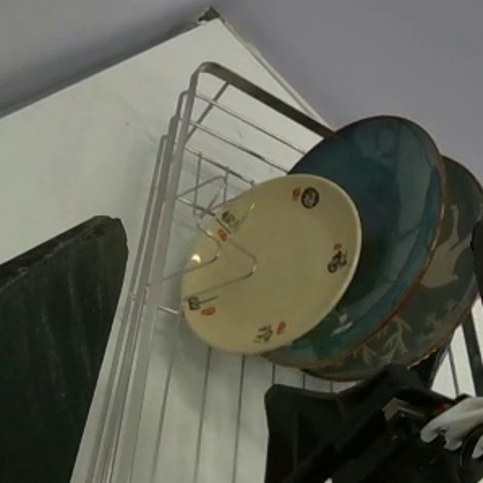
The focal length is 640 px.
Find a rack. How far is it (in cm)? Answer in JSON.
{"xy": [177, 443], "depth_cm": 43.0}
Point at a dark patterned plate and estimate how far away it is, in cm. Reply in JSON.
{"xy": [425, 321], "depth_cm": 46.3}
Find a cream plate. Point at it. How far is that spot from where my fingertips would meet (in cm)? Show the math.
Where the fingertips would meet: pixel (299, 229), depth ≈ 14.9 cm
Cream plate: pixel (271, 268), depth ≈ 46.4 cm
Ahead = object depth - fingertip depth = 46.4 - 14.9 = 31.5 cm
Right of the fingertips ≈ -3.3 cm
Down from the fingertips ≈ 6.3 cm
Total distance = √(ahead² + right² + down²) = √(31.5² + (-3.3)² + 6.3²) = 32.3 cm
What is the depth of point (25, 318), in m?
0.102
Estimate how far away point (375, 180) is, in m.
0.492
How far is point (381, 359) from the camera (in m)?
0.459
